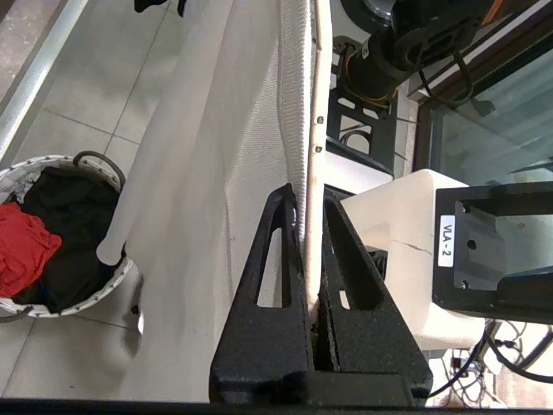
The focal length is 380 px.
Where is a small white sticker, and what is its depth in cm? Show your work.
Location: (445, 258)
Edge pixels: (445, 267), (446, 215)
Span in the image = sqrt((446 - 445)**2 + (267 - 215)**2) = 52 px
Physical span ~ 3.9 cm
Depth = focal length * physical span / span in the image = 380 * 3.9 / 52 = 28.5 cm
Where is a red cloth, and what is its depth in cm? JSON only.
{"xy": [0, 235], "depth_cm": 77.2}
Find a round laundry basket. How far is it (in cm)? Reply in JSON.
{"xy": [7, 183], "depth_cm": 84.1}
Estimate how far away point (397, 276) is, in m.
0.298
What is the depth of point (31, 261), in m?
0.798
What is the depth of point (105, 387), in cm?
100.2
